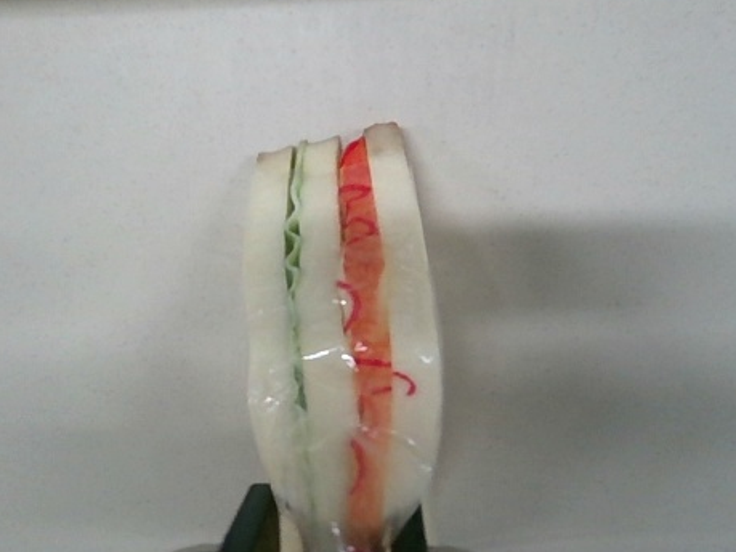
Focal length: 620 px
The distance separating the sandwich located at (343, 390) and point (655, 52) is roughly 14.1 cm.
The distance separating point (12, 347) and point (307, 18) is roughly 15.5 cm.
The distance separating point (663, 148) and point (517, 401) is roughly 9.6 cm.
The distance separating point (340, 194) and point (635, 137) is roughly 9.9 cm.
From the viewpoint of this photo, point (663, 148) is 19.6 cm away.
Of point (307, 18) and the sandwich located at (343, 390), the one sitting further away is point (307, 18).
